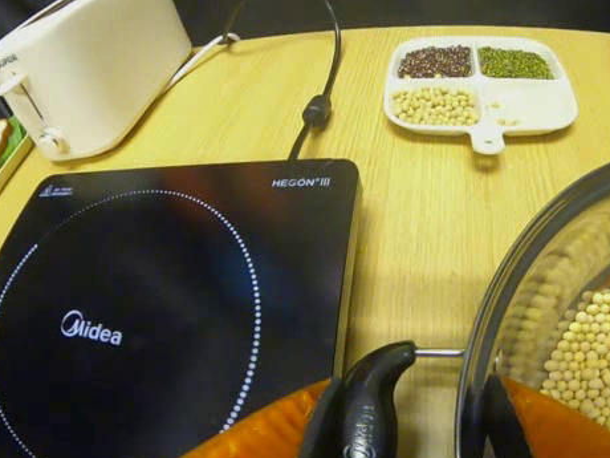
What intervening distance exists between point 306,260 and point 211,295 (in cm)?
5.0

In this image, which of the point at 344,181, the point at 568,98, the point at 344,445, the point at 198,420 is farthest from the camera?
the point at 568,98

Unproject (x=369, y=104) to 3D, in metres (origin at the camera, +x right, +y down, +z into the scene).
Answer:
(0.051, -0.120, 0.343)

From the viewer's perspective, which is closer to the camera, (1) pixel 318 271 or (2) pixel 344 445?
(2) pixel 344 445

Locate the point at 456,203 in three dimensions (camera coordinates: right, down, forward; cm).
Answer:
(9.5, -1.8, 25.5)

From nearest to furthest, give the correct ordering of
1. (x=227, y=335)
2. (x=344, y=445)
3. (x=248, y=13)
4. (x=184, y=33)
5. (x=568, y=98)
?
(x=344, y=445) → (x=227, y=335) → (x=568, y=98) → (x=184, y=33) → (x=248, y=13)

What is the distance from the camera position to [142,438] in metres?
0.159

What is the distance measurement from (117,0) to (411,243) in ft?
1.233

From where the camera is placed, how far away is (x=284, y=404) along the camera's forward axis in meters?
0.132

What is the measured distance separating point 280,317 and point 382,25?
0.490 metres

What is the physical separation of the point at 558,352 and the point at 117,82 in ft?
1.404

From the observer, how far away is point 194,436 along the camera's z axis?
6.15 inches

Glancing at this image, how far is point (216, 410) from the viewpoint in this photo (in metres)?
0.162

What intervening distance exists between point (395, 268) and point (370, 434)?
0.135 meters

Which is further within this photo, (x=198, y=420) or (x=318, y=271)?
(x=318, y=271)

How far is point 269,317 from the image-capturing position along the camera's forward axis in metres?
0.185

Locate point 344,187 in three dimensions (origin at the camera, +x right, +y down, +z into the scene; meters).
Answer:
(0.021, -0.025, 0.226)

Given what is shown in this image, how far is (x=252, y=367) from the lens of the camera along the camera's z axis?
172 millimetres

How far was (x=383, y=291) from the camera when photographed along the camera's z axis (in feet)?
0.758

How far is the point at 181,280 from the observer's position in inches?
8.26

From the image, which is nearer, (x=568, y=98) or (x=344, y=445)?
(x=344, y=445)

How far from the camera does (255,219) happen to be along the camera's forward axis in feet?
0.736

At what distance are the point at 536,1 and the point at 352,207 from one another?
18.26 inches
